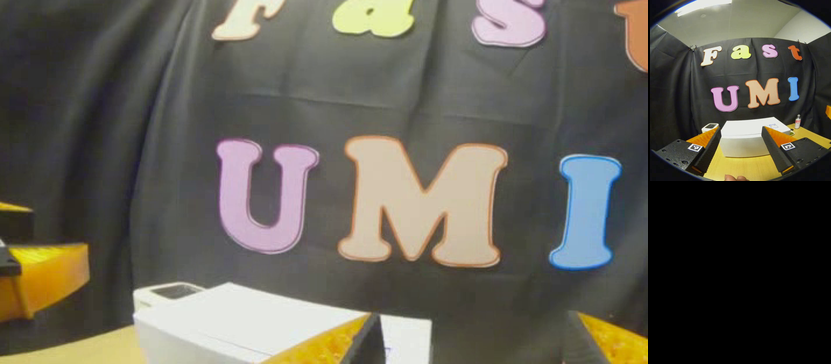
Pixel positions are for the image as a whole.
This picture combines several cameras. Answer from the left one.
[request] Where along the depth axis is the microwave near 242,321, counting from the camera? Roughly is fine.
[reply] The camera is 591 millimetres from the microwave near 242,321.
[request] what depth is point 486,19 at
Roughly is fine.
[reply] I'd say 809 millimetres.
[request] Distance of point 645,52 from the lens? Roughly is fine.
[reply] The camera is 631 millimetres from point 645,52.
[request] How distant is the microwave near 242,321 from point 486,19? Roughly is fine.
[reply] It comes to 951 millimetres.
